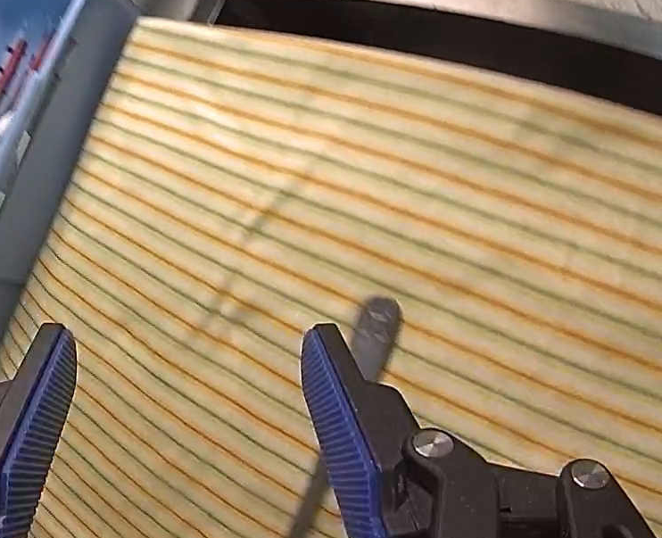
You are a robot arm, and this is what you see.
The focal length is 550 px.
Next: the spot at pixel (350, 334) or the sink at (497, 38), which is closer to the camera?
The spot at pixel (350, 334).
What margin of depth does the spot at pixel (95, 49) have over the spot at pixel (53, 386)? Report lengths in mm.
160 mm.
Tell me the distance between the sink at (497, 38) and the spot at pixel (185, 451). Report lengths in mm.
232 mm.
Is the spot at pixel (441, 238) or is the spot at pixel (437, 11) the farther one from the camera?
The spot at pixel (437, 11).
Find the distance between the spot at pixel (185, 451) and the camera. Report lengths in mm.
217 mm.
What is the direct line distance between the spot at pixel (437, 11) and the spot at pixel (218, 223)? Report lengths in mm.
152 mm.
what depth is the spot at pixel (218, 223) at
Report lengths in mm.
233 mm.
